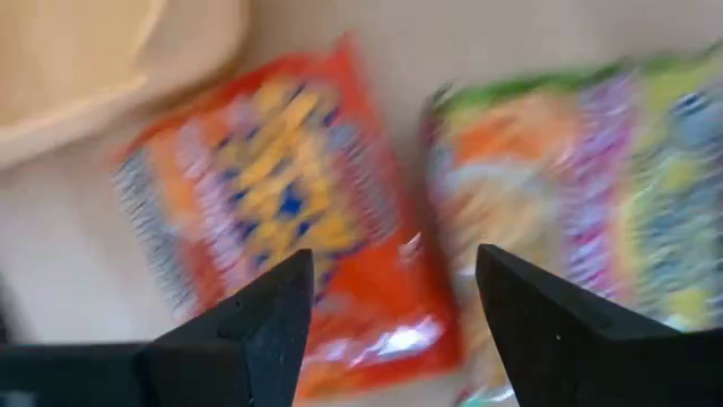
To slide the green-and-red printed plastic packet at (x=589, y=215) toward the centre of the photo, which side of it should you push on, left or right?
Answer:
right
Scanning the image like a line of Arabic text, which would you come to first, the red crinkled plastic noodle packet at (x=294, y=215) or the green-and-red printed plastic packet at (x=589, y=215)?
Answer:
the green-and-red printed plastic packet
